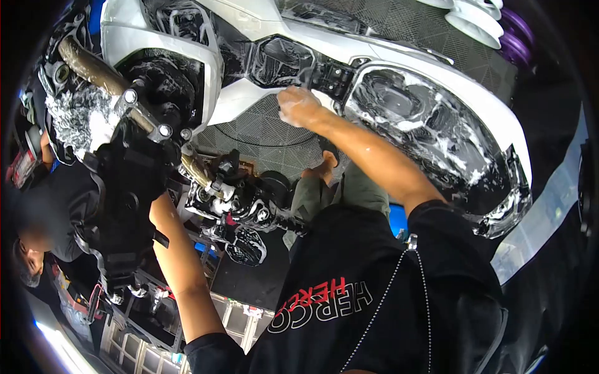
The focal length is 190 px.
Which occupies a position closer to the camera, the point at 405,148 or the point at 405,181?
the point at 405,181

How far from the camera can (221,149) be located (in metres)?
1.591

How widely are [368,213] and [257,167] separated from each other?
1.271 meters

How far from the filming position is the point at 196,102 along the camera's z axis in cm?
23.3

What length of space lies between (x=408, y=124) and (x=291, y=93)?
0.508 m

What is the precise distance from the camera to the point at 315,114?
1.190 ft

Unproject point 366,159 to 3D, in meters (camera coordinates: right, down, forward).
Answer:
(0.123, -0.052, 0.340)

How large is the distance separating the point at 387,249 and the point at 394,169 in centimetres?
13.9

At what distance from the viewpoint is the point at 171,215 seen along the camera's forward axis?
0.254 meters

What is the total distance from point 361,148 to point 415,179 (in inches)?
4.48

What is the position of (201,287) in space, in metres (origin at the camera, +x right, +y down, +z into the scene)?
(-0.183, 0.186, 0.286)

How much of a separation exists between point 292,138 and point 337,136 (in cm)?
107.7

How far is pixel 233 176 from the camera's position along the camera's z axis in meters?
0.268

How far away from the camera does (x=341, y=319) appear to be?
181 millimetres

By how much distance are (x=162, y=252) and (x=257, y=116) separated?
1.208m

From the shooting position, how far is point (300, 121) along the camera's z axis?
38.1cm

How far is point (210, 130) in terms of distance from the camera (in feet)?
4.738

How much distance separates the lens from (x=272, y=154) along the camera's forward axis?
1.530m

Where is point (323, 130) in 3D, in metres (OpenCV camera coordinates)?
(0.045, -0.111, 0.363)
